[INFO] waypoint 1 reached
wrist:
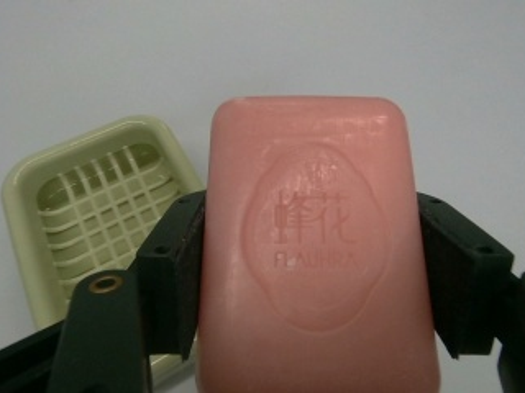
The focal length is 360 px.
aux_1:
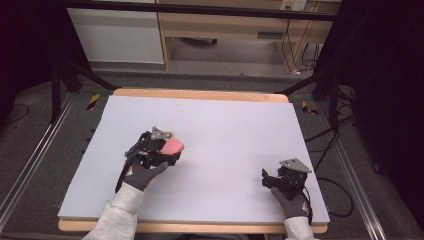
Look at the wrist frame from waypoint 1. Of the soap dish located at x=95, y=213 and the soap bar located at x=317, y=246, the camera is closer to the soap bar.
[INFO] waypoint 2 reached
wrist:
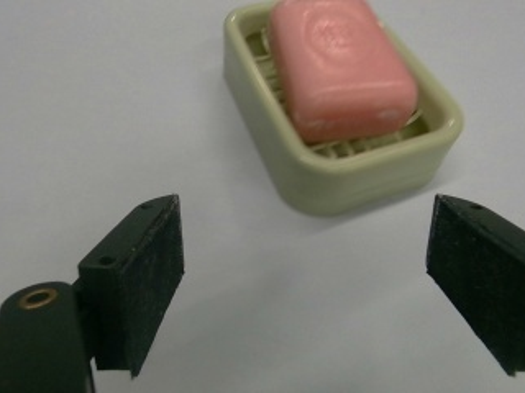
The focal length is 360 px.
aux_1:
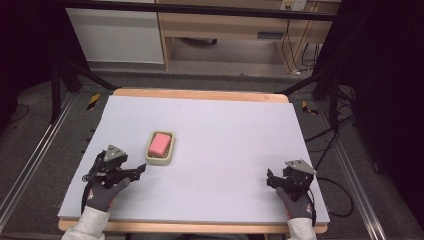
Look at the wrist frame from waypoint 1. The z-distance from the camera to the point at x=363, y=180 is 72 millimeters.
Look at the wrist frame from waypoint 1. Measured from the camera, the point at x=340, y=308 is 65 millimeters away.
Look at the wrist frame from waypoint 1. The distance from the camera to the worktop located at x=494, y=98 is 240 millimeters.
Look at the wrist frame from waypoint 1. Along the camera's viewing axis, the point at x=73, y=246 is 171 millimeters out.
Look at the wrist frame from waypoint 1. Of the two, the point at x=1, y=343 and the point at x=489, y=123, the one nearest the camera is the point at x=1, y=343.
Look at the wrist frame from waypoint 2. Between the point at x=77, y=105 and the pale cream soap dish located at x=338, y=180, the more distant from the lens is the point at x=77, y=105.
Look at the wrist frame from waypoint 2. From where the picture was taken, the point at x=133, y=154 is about 177 millimeters away.
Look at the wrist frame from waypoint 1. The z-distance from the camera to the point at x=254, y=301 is 67 millimeters.
